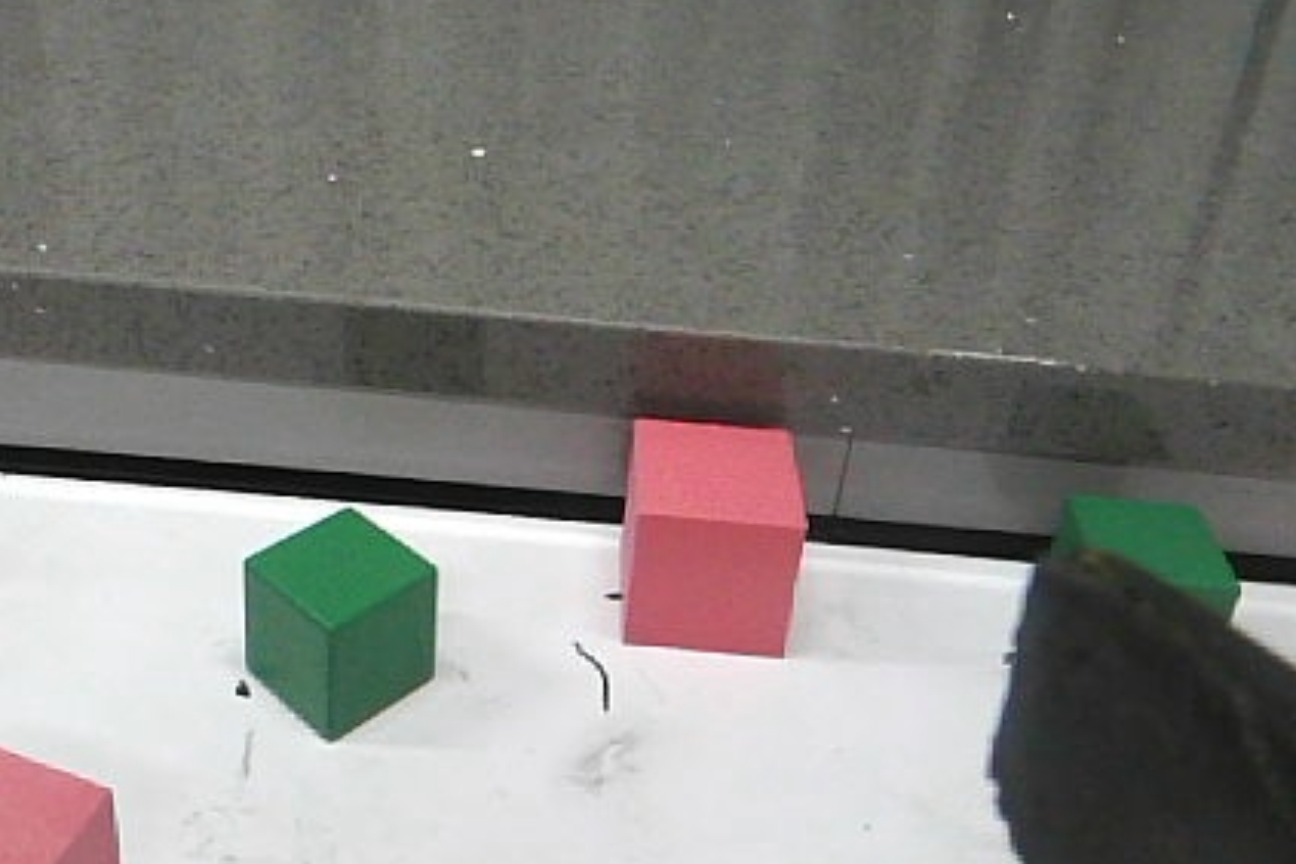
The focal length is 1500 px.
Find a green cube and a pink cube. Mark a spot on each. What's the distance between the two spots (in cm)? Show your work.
Green cube: pixel (341, 595), depth: about 49.4 cm
Pink cube: pixel (715, 507), depth: about 52.8 cm
Offset in the image plane: about 13.0 cm
Depth offset = 52.8 - 49.4 = 3.4 cm
Total distance = sqrt(offset in the image plane^2 + depth offset^2) = sqrt(13.0^2 + 3.4^2) = 13.4 cm
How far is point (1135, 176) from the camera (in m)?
0.724
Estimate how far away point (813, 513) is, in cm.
61.0
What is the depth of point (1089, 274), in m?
0.628
